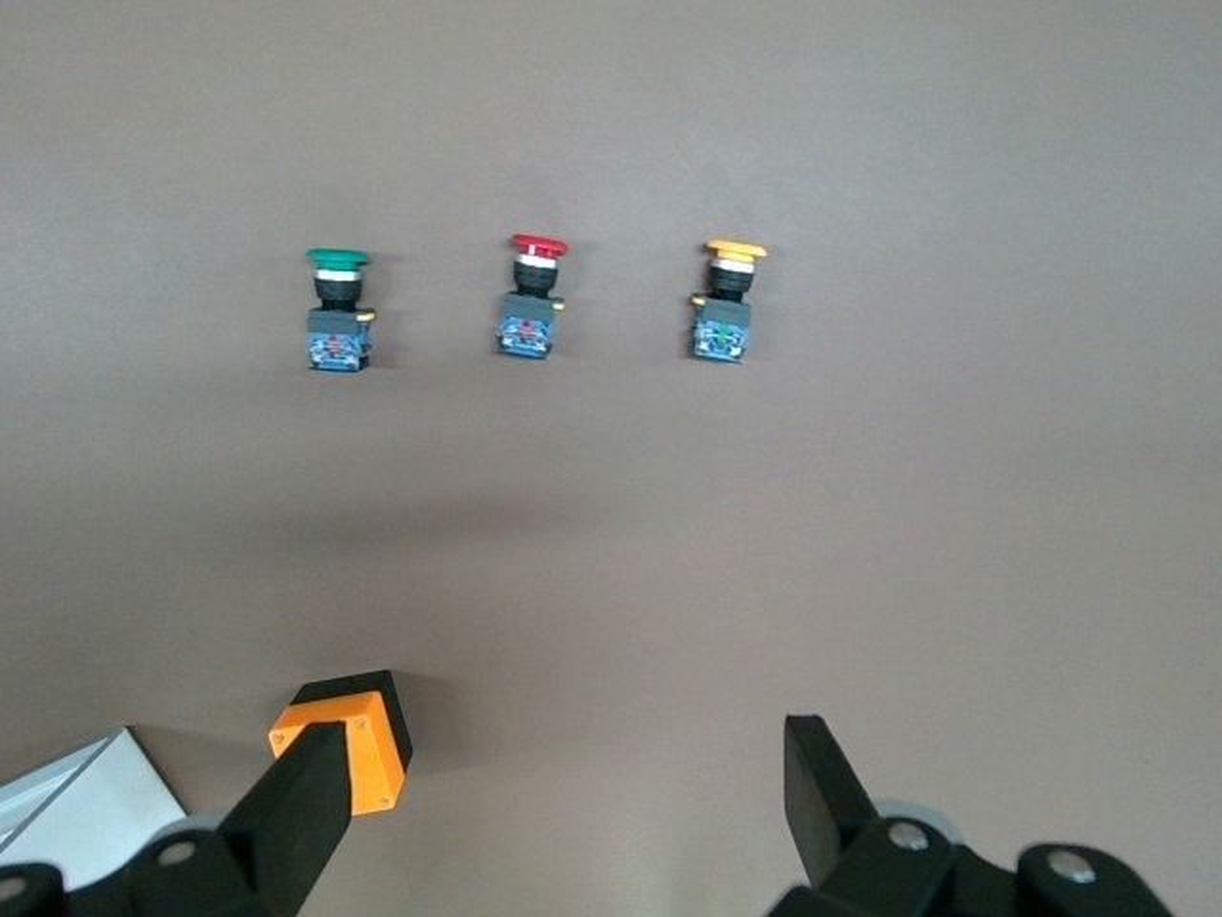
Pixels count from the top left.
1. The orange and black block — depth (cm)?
Approximately 51.5 cm
